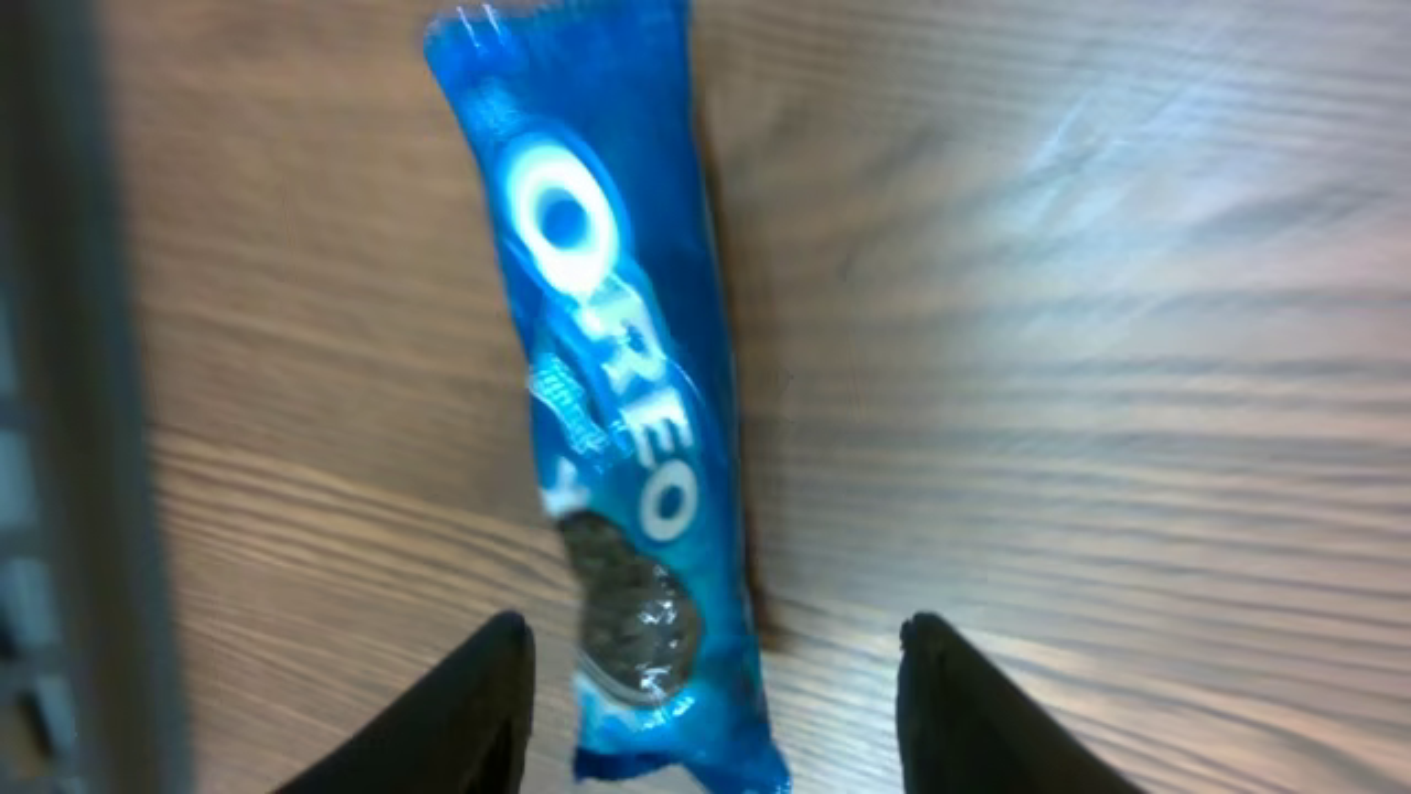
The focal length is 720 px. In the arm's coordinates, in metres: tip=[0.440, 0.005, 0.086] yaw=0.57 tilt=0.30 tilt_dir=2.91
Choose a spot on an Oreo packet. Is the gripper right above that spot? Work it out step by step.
Oreo packet: pixel (625, 420)
Going straight down, the gripper lands at: (781, 446)
Gap right in the image ≈ -0.029 m
Gap up in the image ≈ 0.015 m
Image right, in the arm's axes = (cos(yaw), sin(yaw)) = (cos(0.57), sin(0.57)) = (0.842, 0.540)
Image up, in the arm's axes = (-sin(yaw), cos(yaw)) = (-0.540, 0.842)
Move = gap right × image right + gap up × image up = -0.029 × (0.842, 0.540) + 0.015 × (-0.540, 0.842) = (-0.033, -0.003) m
Goal = tip + move = (0.440, 0.005) + (-0.033, -0.003) = (0.407, 0.002) m
Distance to move = √((-0.033)² + (-0.003)²) = 0.033 m
Lined up (within 0.02 m)? 0.033 ≥ 0.02, so no
